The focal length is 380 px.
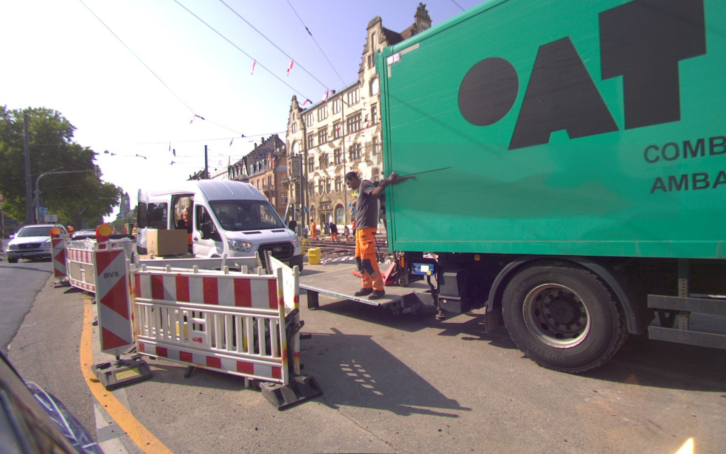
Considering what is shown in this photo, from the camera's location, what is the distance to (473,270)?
4.80m

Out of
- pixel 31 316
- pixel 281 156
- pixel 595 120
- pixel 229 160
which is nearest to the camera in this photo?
pixel 595 120

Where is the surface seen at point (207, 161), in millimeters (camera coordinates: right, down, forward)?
(-13837, -5723, 34714)

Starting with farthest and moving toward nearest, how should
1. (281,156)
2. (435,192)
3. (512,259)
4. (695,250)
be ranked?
(281,156), (435,192), (512,259), (695,250)

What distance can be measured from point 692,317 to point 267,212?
8811mm

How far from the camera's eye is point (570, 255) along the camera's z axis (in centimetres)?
329

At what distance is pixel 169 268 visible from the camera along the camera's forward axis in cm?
624

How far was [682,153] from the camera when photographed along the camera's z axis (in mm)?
2754

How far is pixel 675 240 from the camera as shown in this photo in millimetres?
2814

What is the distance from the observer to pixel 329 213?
5415 centimetres

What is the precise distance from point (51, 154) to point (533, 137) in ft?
191

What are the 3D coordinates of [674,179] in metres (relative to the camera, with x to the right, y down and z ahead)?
(2.36, -0.34, 2.81)

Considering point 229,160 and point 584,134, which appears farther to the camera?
point 229,160

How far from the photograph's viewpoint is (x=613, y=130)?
3044mm

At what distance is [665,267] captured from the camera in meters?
2.84

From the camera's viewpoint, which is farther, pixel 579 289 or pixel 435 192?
pixel 435 192

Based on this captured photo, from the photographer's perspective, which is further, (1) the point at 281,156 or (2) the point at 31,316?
(1) the point at 281,156

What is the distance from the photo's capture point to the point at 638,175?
2950 millimetres

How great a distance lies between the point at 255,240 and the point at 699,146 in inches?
298

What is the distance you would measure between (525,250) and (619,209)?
835mm

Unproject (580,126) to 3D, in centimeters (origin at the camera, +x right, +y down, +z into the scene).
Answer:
(193, -83, 325)

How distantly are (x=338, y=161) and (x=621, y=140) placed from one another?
4972cm

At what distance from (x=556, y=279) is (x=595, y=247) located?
1.46 feet
